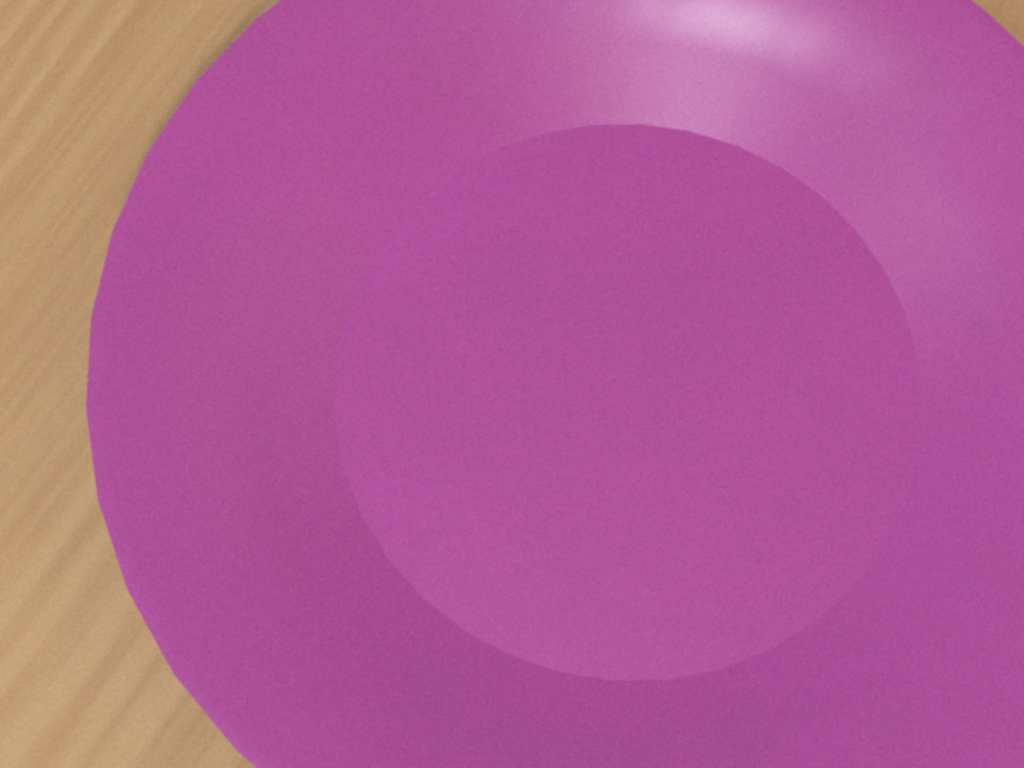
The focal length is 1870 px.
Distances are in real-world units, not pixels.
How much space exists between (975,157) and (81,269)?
16.0 cm

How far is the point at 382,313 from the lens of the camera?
1.075 feet

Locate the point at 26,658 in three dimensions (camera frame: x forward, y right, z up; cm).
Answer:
(31.1, -8.1, -4.6)

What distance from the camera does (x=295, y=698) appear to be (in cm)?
29.2

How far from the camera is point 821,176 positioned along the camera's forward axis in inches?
13.21

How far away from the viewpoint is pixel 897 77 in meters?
0.332

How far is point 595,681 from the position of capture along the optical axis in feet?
1.005

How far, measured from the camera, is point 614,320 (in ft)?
1.075

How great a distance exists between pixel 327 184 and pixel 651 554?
0.284 ft

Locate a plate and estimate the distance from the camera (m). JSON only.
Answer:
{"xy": [581, 385], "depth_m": 0.324}

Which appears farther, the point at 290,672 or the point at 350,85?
the point at 350,85

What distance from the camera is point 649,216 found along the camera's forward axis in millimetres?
334

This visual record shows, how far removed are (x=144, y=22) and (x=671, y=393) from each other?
0.402 feet

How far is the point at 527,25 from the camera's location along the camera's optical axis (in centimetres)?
33.7

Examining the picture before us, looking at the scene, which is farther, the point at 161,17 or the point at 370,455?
the point at 161,17

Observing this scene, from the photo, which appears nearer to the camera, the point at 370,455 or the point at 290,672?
the point at 290,672

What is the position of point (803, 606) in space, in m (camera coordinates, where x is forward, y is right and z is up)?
(0.311, 0.049, -0.037)

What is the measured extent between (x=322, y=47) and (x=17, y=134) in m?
0.061
